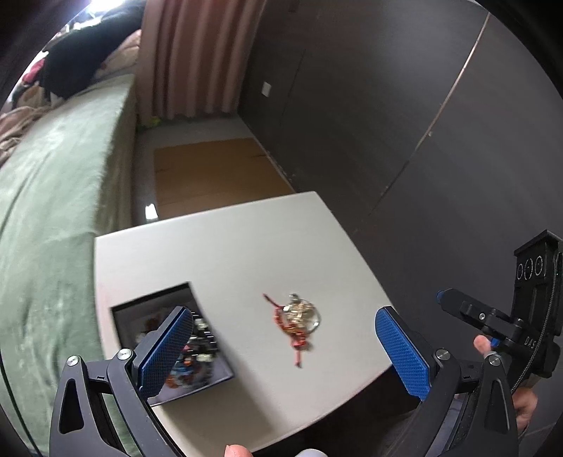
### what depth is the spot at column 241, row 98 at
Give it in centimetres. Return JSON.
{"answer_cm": 141.8}

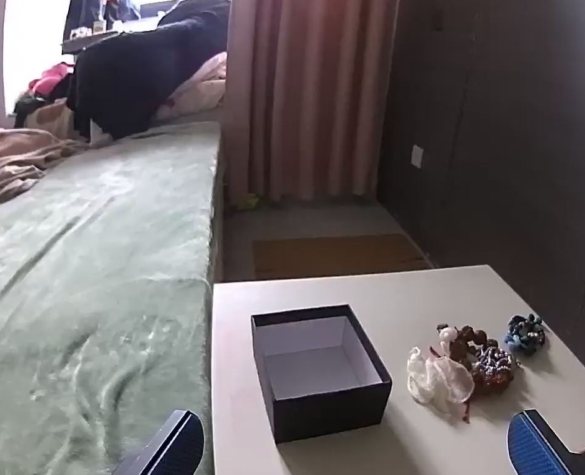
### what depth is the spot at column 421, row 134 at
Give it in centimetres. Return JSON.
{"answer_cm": 150.5}

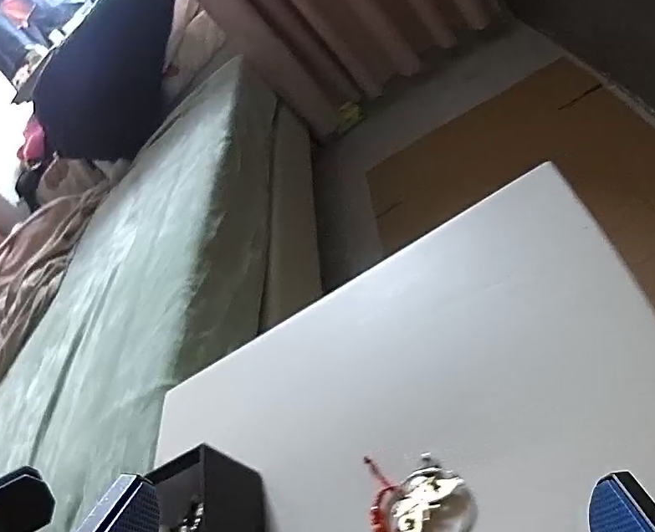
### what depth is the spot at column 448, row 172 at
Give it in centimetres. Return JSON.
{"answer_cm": 123.9}

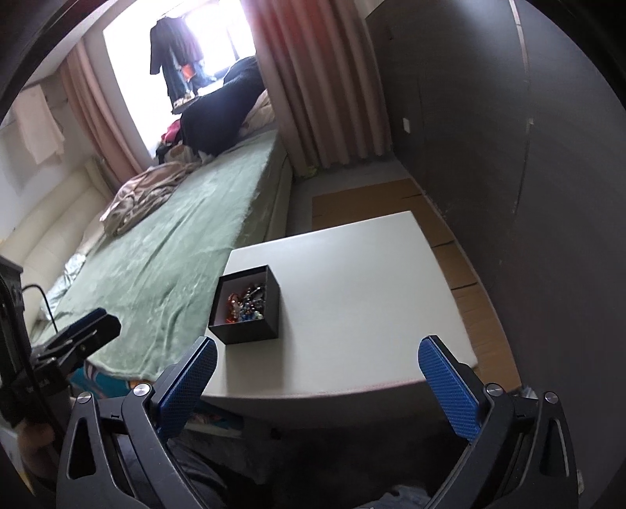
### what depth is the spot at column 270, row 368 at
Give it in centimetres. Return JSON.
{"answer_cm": 33.5}

